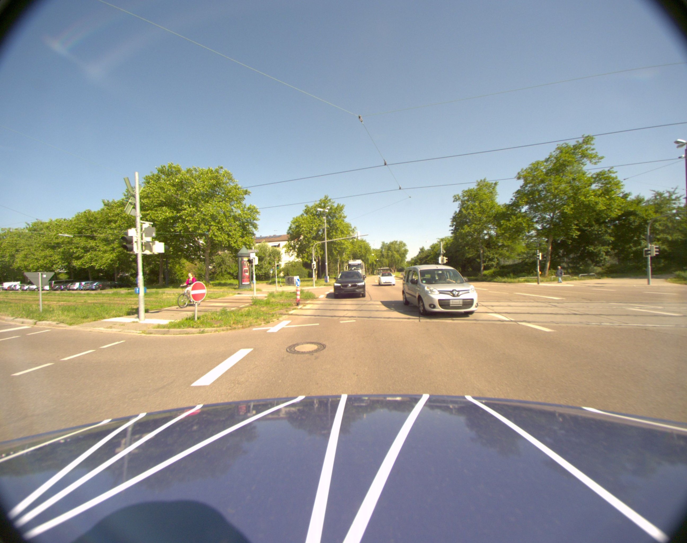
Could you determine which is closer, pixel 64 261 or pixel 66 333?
pixel 66 333

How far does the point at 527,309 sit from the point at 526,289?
10.2m

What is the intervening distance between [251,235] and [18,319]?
1000 inches

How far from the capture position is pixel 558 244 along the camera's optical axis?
3223 centimetres

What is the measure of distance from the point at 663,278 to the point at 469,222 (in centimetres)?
2042

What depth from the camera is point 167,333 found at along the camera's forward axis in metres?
6.57

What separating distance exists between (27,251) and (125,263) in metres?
17.3

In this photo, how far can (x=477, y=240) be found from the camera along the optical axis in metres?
40.8

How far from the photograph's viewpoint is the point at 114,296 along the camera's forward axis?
884 inches

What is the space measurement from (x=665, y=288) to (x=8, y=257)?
122645 millimetres

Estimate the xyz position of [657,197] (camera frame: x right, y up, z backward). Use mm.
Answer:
(38361, 9342, -29590)

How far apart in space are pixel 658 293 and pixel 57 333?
26.6m

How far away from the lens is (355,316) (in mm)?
8885

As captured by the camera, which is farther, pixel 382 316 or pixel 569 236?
pixel 569 236

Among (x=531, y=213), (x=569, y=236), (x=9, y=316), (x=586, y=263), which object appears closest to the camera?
(x=9, y=316)

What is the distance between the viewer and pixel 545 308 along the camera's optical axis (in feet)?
30.8

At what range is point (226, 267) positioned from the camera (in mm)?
53039

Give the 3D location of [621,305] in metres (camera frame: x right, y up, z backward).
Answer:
(10.90, -1.24, -9.49)

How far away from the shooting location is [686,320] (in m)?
6.81

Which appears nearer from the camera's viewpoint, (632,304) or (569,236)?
(632,304)

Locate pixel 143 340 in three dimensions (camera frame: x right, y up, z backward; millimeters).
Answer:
(-5294, -1739, -6347)

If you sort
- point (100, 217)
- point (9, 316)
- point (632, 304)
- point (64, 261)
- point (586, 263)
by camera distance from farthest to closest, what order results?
point (64, 261), point (100, 217), point (586, 263), point (9, 316), point (632, 304)

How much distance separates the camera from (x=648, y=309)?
853 centimetres
